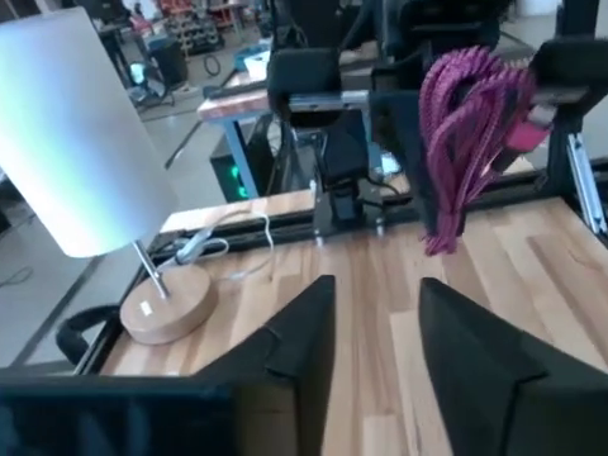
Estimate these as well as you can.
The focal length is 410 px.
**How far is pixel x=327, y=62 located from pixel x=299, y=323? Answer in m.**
Somewhere around 0.178 metres.

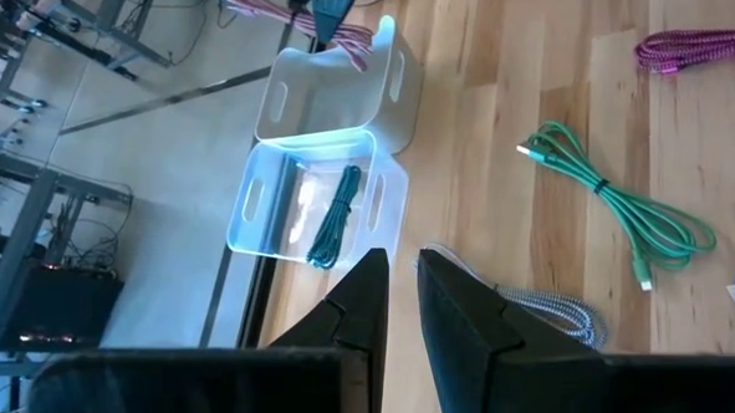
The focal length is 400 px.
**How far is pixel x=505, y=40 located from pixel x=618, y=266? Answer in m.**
Somewhere around 0.265 metres.

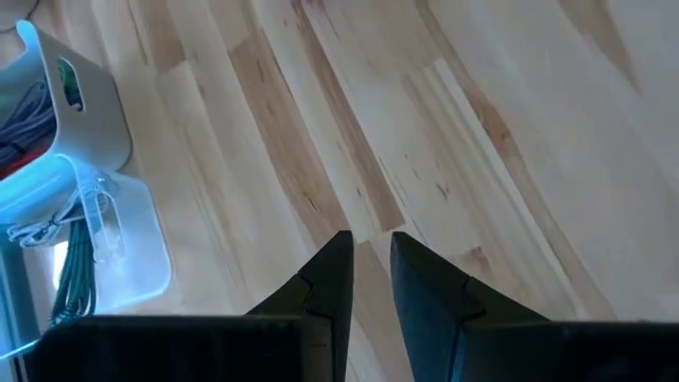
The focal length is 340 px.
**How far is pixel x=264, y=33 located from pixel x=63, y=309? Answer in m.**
Somewhere around 0.288 metres.

